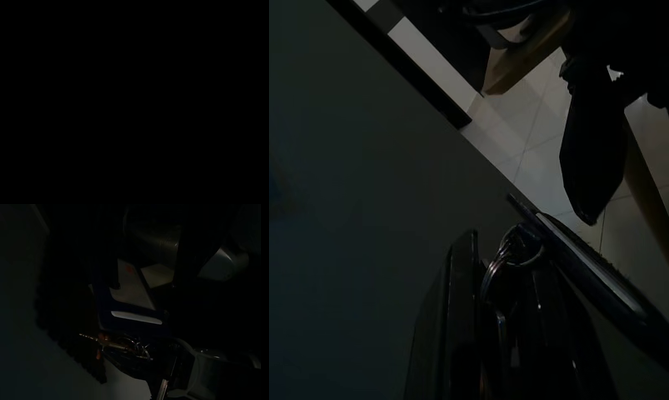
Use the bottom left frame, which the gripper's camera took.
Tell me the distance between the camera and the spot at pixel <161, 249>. 38.9 cm
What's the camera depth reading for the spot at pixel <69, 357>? 41.5 cm
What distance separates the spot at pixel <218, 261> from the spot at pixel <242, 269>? 5.2 cm
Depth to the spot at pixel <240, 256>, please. 31.6 cm
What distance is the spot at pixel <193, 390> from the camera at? 16.5 cm
